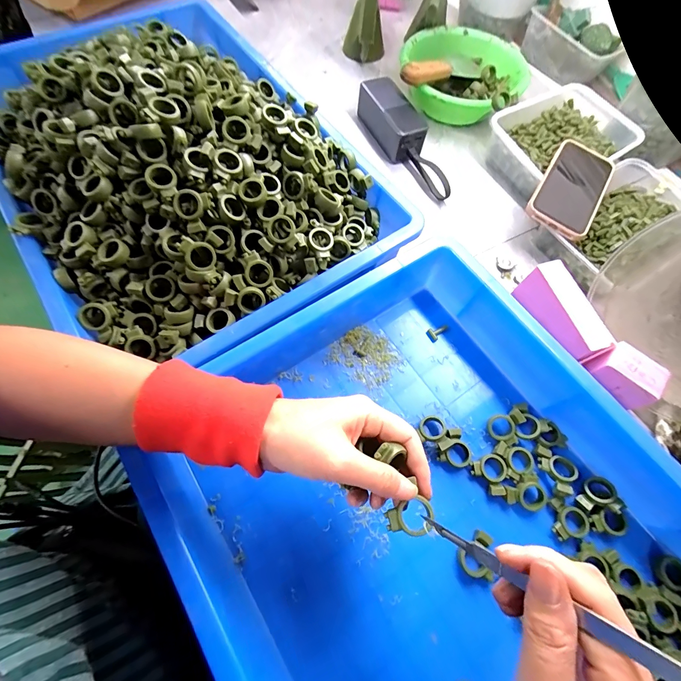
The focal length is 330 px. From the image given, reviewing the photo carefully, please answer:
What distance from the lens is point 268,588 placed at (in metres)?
0.29

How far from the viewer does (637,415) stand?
37.6 centimetres

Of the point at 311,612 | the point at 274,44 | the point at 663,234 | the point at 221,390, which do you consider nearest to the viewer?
the point at 221,390

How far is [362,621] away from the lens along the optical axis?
0.28m

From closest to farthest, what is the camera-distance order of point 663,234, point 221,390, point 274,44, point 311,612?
point 221,390 < point 311,612 < point 663,234 < point 274,44

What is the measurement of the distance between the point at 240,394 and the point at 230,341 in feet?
0.29

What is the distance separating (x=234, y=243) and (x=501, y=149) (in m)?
0.41

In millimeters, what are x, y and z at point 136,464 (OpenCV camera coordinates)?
(-156, 95, 253)

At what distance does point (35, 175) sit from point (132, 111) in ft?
0.40

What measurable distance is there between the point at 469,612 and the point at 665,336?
14.56 inches

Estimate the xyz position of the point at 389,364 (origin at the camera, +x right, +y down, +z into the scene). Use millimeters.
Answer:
(56, 28, 379)

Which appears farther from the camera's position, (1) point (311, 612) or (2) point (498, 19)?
(2) point (498, 19)

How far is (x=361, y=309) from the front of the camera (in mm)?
367

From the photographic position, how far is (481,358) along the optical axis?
15.43 inches

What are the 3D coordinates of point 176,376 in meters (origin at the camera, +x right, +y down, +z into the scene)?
(-0.116, 0.025, 0.233)

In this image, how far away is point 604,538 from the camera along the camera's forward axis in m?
0.32

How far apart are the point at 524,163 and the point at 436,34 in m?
0.29

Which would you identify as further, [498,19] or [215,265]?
[498,19]

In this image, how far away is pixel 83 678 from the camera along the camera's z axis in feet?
0.77

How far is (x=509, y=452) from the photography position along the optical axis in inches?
13.23

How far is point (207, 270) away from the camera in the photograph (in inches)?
12.37

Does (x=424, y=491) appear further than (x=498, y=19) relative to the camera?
No

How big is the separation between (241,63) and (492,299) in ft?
1.62
